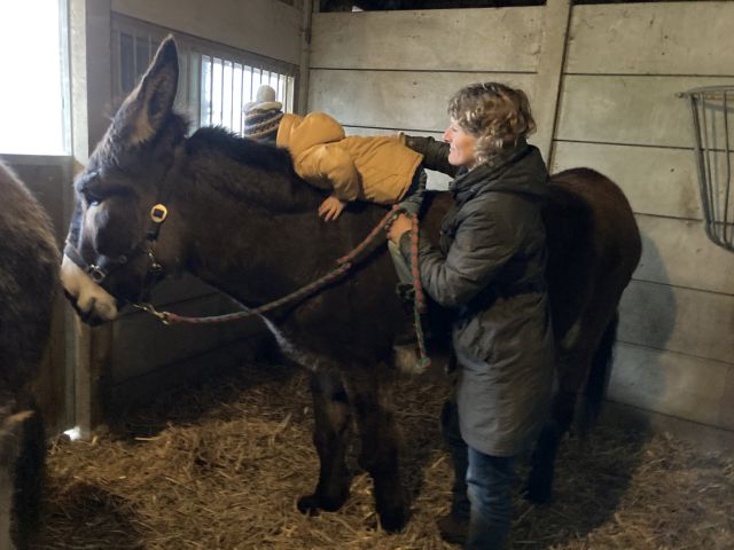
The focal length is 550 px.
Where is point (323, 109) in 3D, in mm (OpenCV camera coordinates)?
(-276, -1063, 3518)

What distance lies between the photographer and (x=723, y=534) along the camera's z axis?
2254 millimetres

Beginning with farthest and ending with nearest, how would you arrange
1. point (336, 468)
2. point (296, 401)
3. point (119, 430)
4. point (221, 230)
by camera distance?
point (296, 401), point (119, 430), point (336, 468), point (221, 230)

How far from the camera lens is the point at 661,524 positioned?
2.30 meters

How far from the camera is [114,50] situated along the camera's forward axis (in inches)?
90.5

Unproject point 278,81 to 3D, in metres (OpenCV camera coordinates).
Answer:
(-0.55, -1.21, 3.42)

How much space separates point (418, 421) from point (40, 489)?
1978 millimetres

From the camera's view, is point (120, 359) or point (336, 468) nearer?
point (336, 468)

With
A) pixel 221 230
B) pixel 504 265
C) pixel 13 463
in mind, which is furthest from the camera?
pixel 221 230

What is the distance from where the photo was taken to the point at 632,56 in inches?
108

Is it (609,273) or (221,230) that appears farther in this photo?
(609,273)

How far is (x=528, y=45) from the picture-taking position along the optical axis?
2963mm

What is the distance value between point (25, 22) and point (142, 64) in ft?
1.51

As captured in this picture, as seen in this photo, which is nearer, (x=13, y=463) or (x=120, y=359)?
(x=13, y=463)

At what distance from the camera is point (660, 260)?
9.41 feet

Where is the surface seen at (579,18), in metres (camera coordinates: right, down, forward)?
(1.10, -1.32, 2.83)

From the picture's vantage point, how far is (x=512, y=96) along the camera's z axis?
150 centimetres

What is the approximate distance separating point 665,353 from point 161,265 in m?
2.59

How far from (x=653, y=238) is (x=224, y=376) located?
2.55 metres

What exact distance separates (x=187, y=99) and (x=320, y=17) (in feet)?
3.81

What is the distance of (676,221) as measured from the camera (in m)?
2.80

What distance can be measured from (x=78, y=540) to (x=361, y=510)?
1053 mm

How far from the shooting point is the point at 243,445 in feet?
8.77
